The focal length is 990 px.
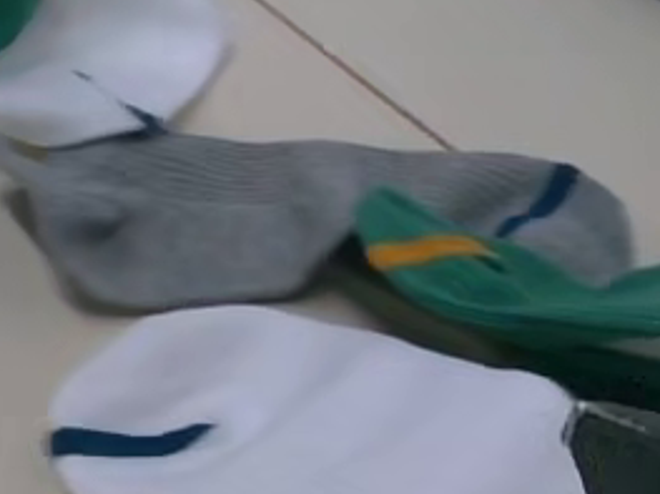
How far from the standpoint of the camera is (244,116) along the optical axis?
35.6cm

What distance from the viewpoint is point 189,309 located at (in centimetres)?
27.1

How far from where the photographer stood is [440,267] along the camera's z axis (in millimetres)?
270

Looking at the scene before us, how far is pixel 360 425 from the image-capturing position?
9.22 inches

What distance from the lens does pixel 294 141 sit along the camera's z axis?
0.34 m

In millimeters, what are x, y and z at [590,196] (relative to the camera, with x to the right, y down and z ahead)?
(83, -15, 343)

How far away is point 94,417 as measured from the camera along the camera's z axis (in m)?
0.23

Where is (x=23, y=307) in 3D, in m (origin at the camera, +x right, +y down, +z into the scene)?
(-0.082, 0.016, 0.255)

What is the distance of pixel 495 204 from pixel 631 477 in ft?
0.80

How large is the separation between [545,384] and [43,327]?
0.13m

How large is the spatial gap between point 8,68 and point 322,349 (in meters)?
0.16

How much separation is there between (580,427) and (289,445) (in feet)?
0.42

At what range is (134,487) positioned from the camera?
0.701 feet

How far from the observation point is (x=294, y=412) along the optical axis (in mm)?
236

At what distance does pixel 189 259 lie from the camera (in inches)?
11.08

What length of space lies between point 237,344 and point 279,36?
19.7 centimetres

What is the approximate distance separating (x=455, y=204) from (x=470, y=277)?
6.1cm

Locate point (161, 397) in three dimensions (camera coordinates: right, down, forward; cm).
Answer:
(-4.2, 3.7, 23.8)
